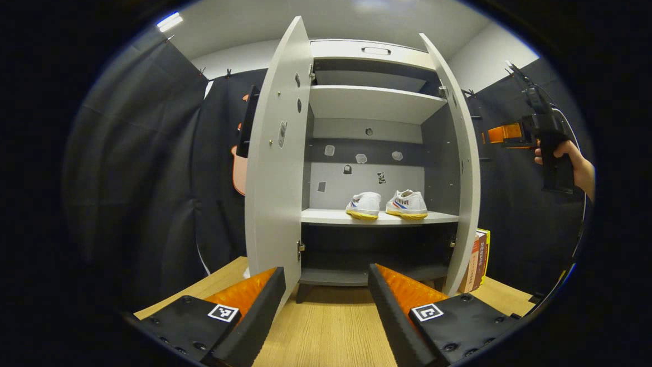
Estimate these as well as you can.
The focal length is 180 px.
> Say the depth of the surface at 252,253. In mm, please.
198 millimetres or so.
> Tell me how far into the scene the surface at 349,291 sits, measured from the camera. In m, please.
That's 0.497 metres.
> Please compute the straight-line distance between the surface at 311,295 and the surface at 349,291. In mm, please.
Just about 128 millimetres.
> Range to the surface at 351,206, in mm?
It's 454 millimetres away.
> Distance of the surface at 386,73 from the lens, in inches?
21.3 inches from the camera.
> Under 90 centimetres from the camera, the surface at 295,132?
yep
